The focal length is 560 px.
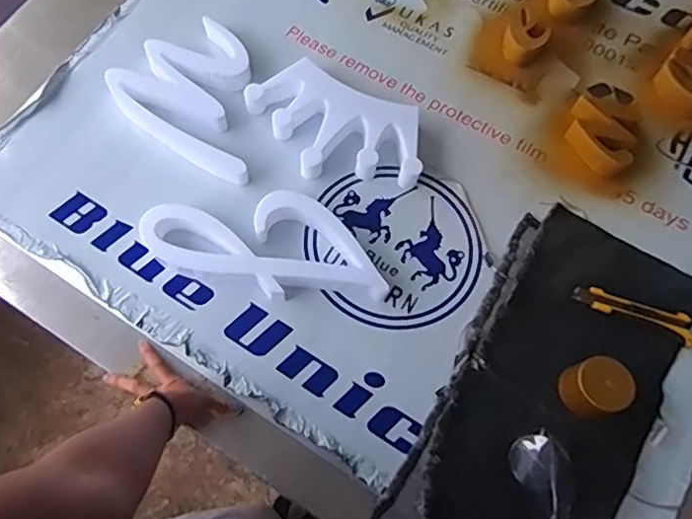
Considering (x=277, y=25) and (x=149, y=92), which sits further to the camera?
(x=277, y=25)

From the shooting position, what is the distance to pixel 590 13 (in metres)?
0.954

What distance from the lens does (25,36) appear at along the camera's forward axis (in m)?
0.921

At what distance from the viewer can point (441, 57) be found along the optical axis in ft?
3.017

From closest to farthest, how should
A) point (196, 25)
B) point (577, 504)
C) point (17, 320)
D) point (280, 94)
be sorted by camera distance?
point (577, 504)
point (280, 94)
point (196, 25)
point (17, 320)

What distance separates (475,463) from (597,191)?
42.4 centimetres

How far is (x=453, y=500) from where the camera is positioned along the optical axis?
703 millimetres

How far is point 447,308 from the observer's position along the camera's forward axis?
769mm

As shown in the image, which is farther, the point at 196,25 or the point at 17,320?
the point at 17,320

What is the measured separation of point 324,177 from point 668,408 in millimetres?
538

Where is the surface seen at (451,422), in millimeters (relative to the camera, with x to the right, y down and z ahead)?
(126, 199, 702)

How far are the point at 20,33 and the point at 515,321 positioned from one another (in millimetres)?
949

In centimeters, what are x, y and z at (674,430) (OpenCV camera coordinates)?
(39.6, 20.8, 73.0)

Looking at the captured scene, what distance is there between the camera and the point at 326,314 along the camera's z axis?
2.470 ft

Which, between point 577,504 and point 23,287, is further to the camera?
point 23,287

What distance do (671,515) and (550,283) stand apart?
0.965 feet

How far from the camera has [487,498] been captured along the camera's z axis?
0.694 meters

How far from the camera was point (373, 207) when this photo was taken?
0.819 metres

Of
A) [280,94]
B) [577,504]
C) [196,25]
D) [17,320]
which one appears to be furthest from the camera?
[17,320]

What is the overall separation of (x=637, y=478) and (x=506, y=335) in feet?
0.689

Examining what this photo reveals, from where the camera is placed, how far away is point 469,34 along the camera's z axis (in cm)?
93.4

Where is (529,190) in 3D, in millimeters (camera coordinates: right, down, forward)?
(262, -100, 833)

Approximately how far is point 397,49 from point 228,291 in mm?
491
